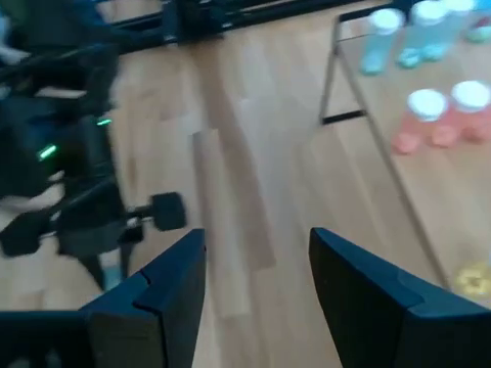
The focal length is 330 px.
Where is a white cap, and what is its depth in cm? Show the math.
Position in the image: (426, 100)
Edge pixels: (415, 91), (440, 116)
Span in pixels = √((440 − 415)² + (116 − 91)²) = 35 px
True span ≈ 2.8 cm
Depth = focal length × true span ÷ span in pixels = 330 × 2.8 ÷ 35 = 26.4 cm
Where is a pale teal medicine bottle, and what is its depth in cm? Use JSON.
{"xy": [426, 32], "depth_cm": 31.5}
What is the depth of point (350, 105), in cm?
51.2
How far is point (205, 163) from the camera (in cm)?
49.6
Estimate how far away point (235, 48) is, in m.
0.599
